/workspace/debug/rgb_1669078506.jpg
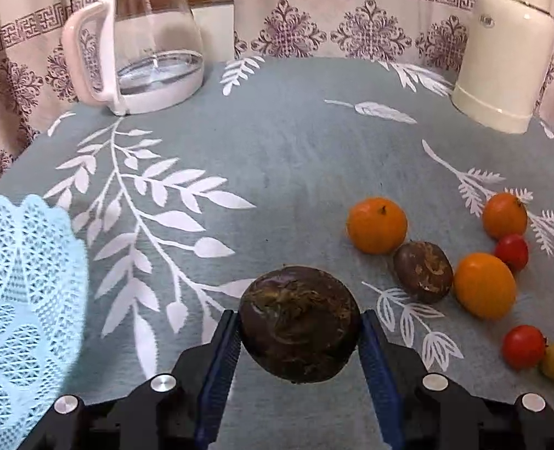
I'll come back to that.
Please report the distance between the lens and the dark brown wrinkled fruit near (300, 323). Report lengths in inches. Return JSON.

{"value_in": 4.1}

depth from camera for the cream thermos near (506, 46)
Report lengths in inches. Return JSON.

{"value_in": 11.9}

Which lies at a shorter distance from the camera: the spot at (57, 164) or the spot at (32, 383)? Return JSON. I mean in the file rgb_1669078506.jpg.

{"value": "spot at (32, 383)"}

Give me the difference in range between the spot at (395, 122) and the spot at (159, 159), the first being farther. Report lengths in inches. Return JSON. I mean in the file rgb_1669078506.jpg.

{"value_in": 1.8}

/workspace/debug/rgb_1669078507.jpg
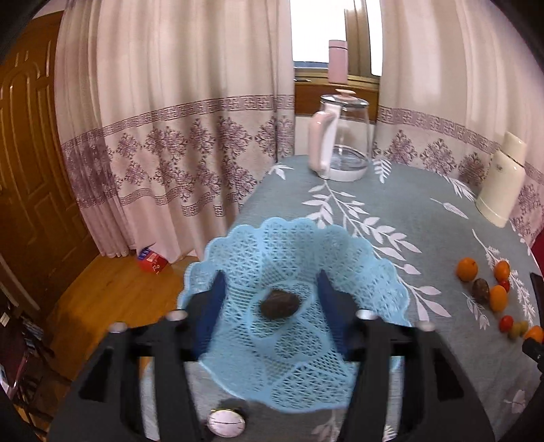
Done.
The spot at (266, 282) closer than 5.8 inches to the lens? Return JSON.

{"value": false}

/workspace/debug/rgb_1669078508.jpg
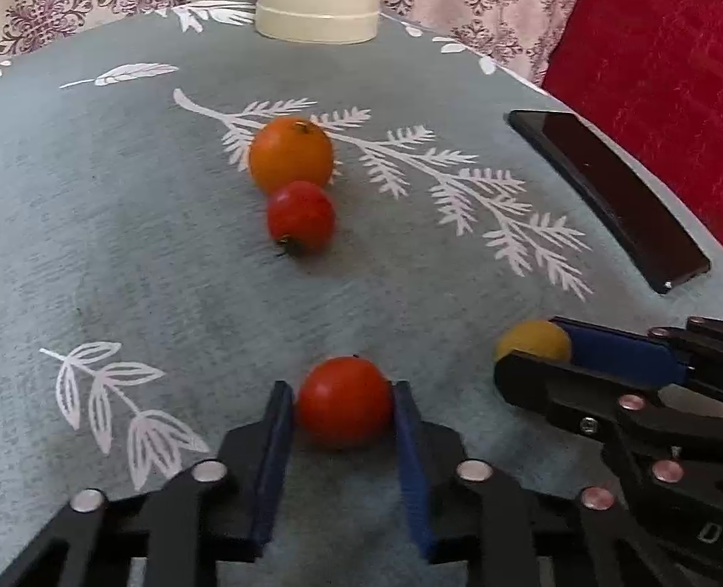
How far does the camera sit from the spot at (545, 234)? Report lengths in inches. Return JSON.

{"value_in": 7.6}

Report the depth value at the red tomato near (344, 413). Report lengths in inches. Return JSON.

{"value_in": 4.2}

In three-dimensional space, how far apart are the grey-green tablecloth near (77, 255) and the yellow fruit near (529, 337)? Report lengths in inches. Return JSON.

{"value_in": 7.3}

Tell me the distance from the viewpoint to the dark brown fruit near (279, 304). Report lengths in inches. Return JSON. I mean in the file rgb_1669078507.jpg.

{"value_in": 7.9}

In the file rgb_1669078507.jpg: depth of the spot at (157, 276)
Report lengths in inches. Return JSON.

{"value_in": 44.4}

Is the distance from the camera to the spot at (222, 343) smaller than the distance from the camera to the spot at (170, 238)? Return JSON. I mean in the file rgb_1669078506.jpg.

{"value": true}

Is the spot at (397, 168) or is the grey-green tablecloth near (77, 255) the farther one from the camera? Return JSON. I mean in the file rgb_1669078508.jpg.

{"value": "spot at (397, 168)"}

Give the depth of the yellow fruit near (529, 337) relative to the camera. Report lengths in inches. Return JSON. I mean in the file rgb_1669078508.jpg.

{"value_in": 5.2}

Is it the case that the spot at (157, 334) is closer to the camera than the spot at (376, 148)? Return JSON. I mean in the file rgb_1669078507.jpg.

{"value": true}

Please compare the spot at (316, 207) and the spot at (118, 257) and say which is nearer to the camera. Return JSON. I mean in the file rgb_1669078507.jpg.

{"value": "spot at (316, 207)"}

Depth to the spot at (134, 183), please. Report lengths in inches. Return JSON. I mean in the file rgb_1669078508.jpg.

{"value_in": 7.1}

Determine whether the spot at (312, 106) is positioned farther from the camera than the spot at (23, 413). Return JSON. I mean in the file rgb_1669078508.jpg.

{"value": true}

